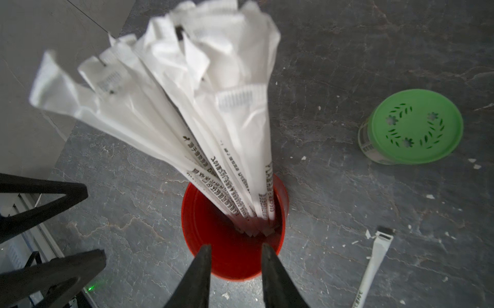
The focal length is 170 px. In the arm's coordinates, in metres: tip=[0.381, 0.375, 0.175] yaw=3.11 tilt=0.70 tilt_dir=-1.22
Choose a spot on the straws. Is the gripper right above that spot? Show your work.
Straws: at (187, 106)
Spot straight below the gripper: (272, 213)
Gap right in the picture ≈ -0.010 m
Gap up in the picture ≈ 0.064 m
Picture right, in the arm's axes = (cos(yaw), sin(yaw)) = (cos(3.11), sin(3.11)) = (-1.000, 0.032)
Picture up, in the arm's axes = (-sin(yaw), cos(yaw)) = (-0.032, -1.000)
Move = gap right · picture right + gap up · picture up = -0.010 · (-1.000, 0.032) + 0.064 · (-0.032, -1.000) = (0.008, -0.064) m
New position = tip + move = (0.381, 0.375) + (0.008, -0.064) = (0.389, 0.311) m
Length of the move = √(0.008² + (-0.064)²) = 0.064 m
Lined up (within 0.02 m)? 0.064 ≥ 0.02, so no
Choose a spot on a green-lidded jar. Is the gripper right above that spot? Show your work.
Green-lidded jar: at (411, 127)
Spot straight below the gripper: (272, 213)
Gap right in the picture ≈ 0.140 m
Gap up in the picture ≈ 0.087 m
Picture right, in the arm's axes = (cos(yaw), sin(yaw)) = (cos(3.11), sin(3.11)) = (-1.000, 0.032)
Picture up, in the arm's axes = (-sin(yaw), cos(yaw)) = (-0.032, -1.000)
Move = gap right · picture right + gap up · picture up = 0.140 · (-1.000, 0.032) + 0.087 · (-0.032, -1.000) = (-0.143, -0.083) m
New position = tip + move = (0.381, 0.375) + (-0.143, -0.083) = (0.238, 0.292) m
Length of the move = √((-0.143)² + (-0.083)²) = 0.165 m
Lined up (within 0.02 m)? 0.165 ≥ 0.02, so no
